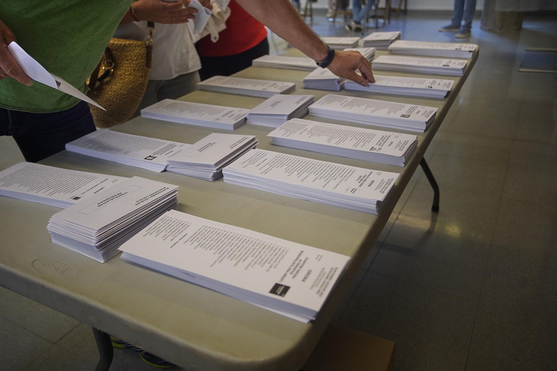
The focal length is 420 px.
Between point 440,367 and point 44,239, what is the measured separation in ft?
3.78

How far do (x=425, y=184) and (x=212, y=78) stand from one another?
1.30 m

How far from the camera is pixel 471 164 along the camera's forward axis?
7.97 feet

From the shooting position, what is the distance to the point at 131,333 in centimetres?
58

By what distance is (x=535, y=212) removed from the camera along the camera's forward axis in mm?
1960

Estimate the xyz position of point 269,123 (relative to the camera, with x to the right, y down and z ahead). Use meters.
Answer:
(-0.03, -0.18, 1.22)

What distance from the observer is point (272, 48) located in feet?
16.9

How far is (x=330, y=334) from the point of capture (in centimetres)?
108

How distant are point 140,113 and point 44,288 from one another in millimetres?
1198

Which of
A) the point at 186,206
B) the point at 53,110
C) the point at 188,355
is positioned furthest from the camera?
the point at 53,110

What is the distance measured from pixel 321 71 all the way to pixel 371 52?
13.6 inches

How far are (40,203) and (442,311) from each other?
1304mm

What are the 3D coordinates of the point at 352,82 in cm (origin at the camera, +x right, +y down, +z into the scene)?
(26, -36, 146)

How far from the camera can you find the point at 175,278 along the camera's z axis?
646 millimetres

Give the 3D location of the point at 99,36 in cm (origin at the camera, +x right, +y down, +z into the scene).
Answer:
(-45, -37, 104)

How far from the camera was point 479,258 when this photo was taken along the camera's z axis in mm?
1710

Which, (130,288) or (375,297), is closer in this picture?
(130,288)

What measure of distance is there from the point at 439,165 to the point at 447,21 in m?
5.18

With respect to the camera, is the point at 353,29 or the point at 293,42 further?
the point at 353,29

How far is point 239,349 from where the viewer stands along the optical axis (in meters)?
0.52

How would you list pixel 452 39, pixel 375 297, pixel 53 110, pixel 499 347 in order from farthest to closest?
pixel 452 39 > pixel 375 297 > pixel 499 347 > pixel 53 110

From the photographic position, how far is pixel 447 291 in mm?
1564

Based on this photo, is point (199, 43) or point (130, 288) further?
point (199, 43)
